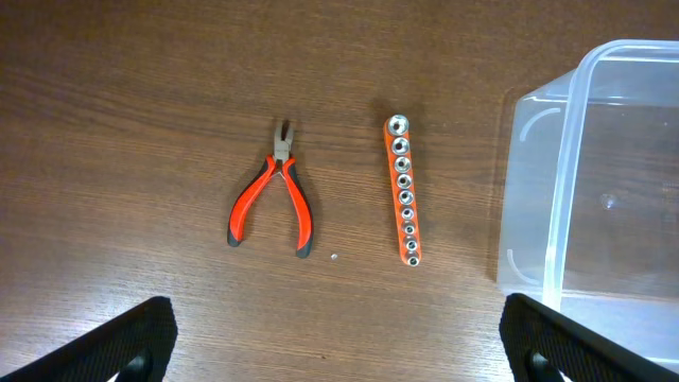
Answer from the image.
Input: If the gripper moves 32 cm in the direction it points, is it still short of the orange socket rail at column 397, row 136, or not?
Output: nope
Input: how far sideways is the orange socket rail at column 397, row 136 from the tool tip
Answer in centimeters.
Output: right 4.4 cm
